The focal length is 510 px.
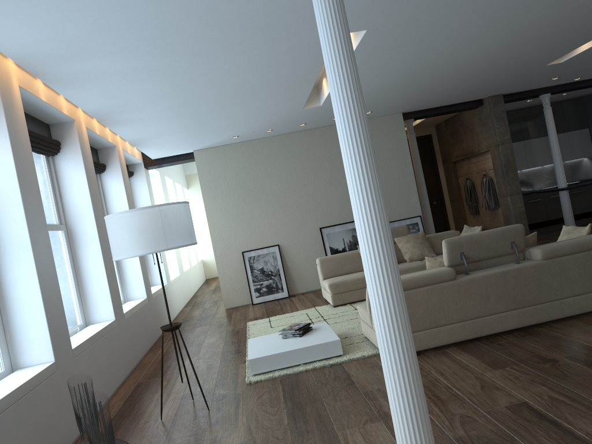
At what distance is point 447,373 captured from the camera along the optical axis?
3.96 meters

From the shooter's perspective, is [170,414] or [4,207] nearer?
[4,207]

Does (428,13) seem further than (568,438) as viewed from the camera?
Yes

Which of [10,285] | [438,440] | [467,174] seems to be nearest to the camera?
[438,440]

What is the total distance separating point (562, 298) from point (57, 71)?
4.83 metres

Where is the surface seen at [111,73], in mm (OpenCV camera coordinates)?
(-1643, -1324, 4576)

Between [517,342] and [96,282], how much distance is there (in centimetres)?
444

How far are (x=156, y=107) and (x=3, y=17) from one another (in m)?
2.81

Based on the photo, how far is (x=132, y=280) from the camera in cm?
770

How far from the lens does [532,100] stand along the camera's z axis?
11814 mm

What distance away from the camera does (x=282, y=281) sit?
9.45 meters

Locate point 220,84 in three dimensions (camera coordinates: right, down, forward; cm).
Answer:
(-82, -150, 557)

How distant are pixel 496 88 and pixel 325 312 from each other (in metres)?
5.30

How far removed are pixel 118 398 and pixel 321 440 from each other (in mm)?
2697

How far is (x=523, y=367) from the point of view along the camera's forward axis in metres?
3.77

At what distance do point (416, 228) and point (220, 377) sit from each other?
18.9ft

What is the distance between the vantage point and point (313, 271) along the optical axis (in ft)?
31.6

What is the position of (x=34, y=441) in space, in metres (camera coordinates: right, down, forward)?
(-1.76, 1.48, 3.46)

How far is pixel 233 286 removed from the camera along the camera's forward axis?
950 cm

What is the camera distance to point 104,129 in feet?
23.5

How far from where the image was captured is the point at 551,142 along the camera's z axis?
10.6m

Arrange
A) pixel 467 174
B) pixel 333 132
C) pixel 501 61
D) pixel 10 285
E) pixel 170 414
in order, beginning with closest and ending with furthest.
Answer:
pixel 10 285 < pixel 170 414 < pixel 501 61 < pixel 333 132 < pixel 467 174
